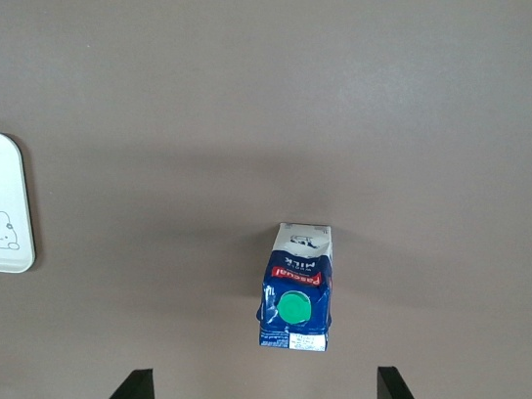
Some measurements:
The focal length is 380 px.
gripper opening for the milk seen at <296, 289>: 7.1 centimetres.
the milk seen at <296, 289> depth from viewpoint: 38.8 centimetres.
